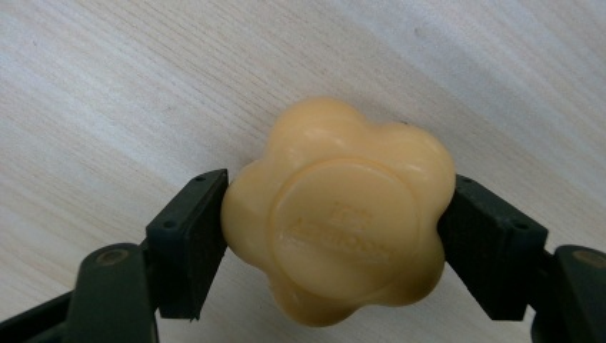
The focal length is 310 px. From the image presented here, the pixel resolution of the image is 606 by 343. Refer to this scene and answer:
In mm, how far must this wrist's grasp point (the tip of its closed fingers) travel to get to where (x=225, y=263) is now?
52

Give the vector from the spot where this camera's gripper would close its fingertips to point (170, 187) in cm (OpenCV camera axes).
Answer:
(-5.9, 0.0, 0.6)

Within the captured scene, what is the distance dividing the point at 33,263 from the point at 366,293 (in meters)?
0.14

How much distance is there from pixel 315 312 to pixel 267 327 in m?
0.06

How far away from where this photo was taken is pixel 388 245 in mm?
74

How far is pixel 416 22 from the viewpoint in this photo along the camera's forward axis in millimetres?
104

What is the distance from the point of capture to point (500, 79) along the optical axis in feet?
0.35

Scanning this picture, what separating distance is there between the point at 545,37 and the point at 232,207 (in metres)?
0.12

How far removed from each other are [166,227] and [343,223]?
0.04 meters

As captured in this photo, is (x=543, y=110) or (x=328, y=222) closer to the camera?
(x=328, y=222)

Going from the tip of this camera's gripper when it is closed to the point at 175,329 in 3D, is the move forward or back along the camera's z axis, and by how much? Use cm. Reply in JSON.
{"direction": "forward", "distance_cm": 2.0}

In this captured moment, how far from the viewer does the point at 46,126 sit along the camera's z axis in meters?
0.11

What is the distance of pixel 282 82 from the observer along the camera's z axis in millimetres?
109

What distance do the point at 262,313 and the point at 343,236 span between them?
0.250 feet

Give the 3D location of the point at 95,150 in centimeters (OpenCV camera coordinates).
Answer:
(-7.8, -0.8, 11.6)

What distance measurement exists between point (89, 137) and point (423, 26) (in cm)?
12.6

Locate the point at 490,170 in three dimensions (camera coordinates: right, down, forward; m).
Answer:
(0.070, 0.000, 0.115)

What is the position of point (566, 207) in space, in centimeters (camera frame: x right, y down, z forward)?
(10.1, 1.4, 11.8)

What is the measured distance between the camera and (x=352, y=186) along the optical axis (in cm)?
7.1

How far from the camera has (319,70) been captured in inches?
4.26

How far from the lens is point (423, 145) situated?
0.08 metres

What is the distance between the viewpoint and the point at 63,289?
129 mm

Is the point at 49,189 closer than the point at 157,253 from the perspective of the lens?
No

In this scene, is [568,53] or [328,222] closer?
[328,222]

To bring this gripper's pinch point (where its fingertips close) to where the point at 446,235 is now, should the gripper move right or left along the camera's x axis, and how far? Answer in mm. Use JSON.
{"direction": "right", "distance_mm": 32}
